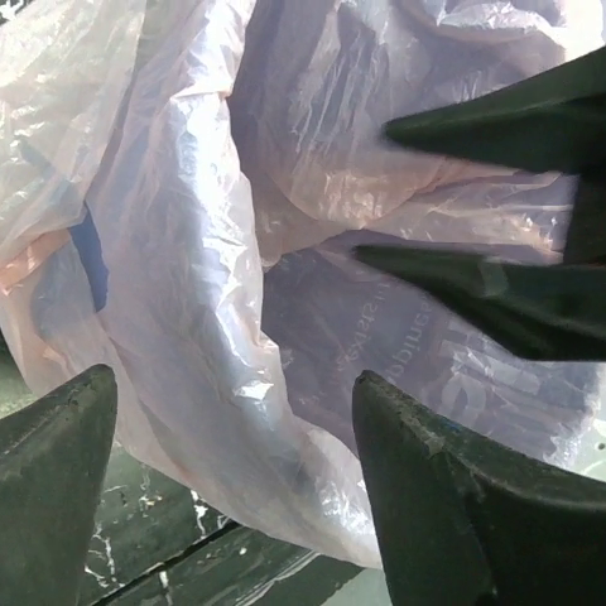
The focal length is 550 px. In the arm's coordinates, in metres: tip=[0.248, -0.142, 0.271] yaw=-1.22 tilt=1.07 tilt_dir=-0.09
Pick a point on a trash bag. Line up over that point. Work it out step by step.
Trash bag: pixel (169, 176)
Where the gripper would land: (231, 373)
Offset right in the picture: about -0.026 m
Offset up in the picture: about 0.047 m
Picture right, in the arm's axes = (cos(yaw), sin(yaw)) = (cos(-1.22), sin(-1.22)) = (0.344, -0.939)
Picture up, in the arm's axes = (-sin(yaw), cos(yaw)) = (0.939, 0.344)
Move = offset right * picture right + offset up * picture up = -0.026 * (0.344, -0.939) + 0.047 * (0.939, 0.344) = (0.035, 0.041) m
Target = tip + move = (0.248, -0.142) + (0.035, 0.041) = (0.283, -0.101) m
Distance to move = sqrt(0.035^2 + 0.041^2) = 0.054 m
Lined up to begin with (within 0.02 m)? 0.054 >= 0.02, so no
